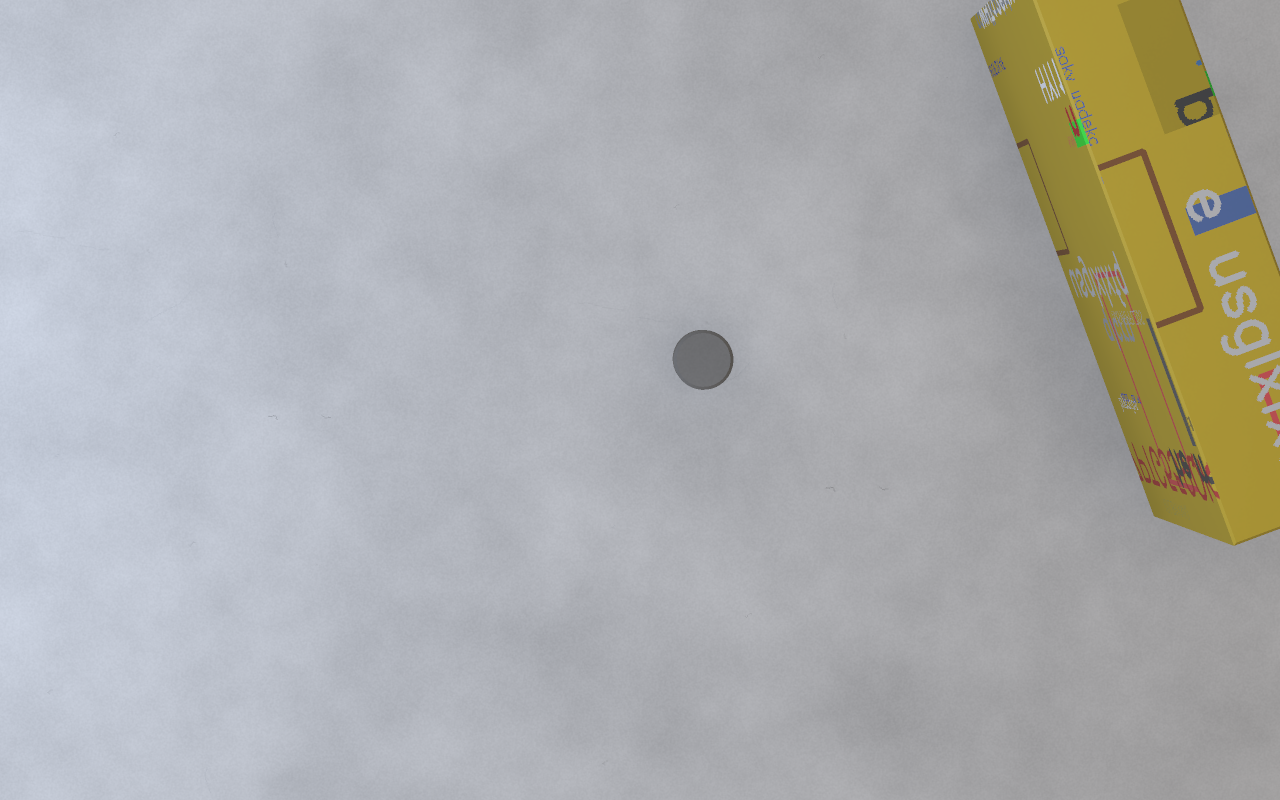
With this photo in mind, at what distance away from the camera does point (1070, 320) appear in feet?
2.329

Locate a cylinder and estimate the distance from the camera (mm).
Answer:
(703, 359), 684 mm

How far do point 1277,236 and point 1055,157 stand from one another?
10.1 cm

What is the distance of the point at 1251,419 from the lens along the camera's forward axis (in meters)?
0.613

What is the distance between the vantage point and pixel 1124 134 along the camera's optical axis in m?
0.610

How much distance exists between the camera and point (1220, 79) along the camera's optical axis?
70.7cm

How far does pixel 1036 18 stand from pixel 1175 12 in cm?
3.9

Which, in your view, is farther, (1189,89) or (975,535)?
(975,535)

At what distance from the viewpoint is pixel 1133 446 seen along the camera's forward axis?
0.702 meters

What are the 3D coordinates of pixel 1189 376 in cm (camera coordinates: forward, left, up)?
(61.2, -15.8, 0.7)

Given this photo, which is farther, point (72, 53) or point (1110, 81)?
point (72, 53)

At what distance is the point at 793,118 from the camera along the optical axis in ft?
2.322

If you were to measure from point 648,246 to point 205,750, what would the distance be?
224mm

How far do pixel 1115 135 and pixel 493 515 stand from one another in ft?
0.787

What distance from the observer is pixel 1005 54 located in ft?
2.206

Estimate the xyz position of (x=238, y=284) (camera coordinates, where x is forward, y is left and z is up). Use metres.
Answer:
(0.710, 0.133, 0.038)

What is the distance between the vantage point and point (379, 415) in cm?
71.1
